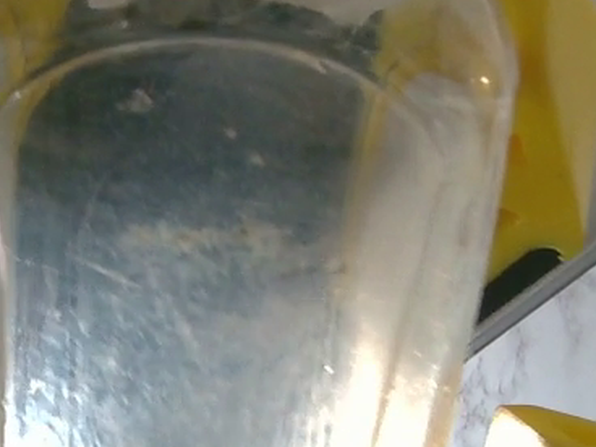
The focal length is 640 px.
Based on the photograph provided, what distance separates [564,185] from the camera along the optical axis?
74 mm

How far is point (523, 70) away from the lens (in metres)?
0.063

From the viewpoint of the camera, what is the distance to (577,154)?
7.2 cm

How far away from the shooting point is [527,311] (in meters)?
0.710

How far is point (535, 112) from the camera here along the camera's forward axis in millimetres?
65

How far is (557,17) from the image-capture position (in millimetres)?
63
